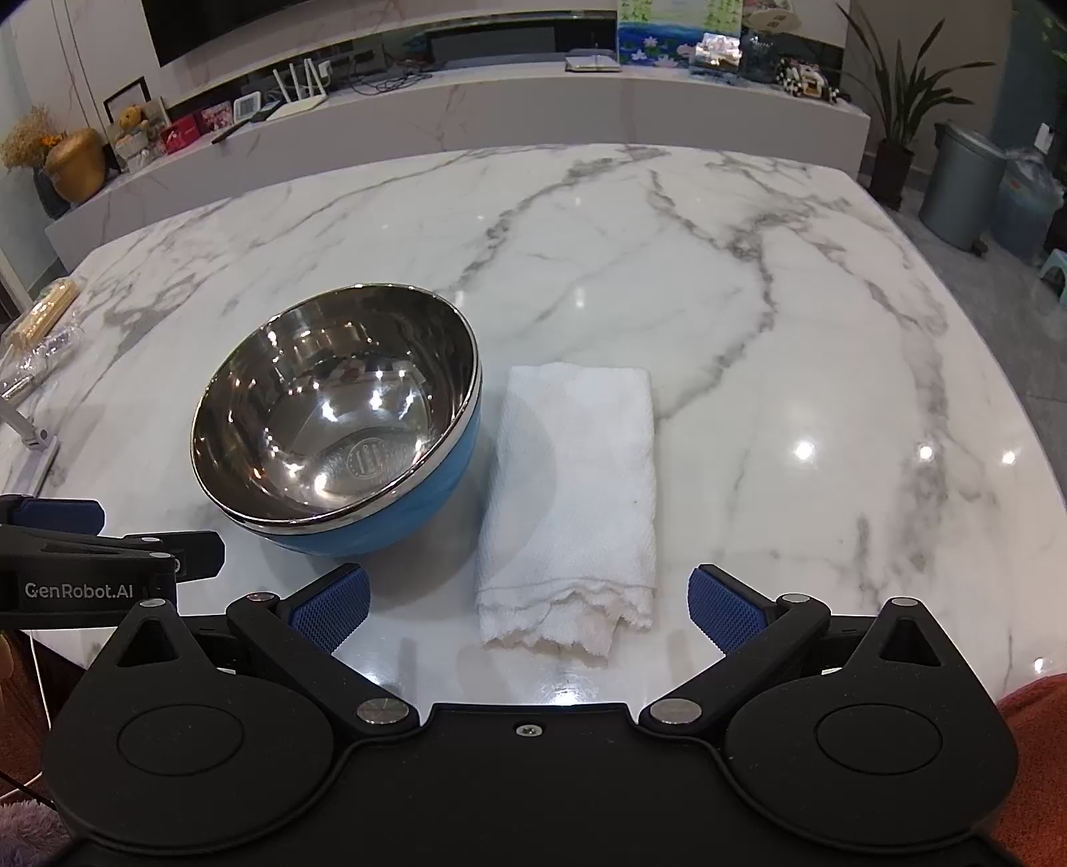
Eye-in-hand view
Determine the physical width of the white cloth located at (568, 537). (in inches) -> Around 2.9 in, I'd say.
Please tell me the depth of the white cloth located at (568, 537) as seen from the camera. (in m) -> Estimated at 0.209 m.
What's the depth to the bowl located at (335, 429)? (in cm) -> Around 23.1 cm.
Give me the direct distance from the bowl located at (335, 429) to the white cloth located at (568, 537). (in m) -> Roughly 0.123 m in a straight line.
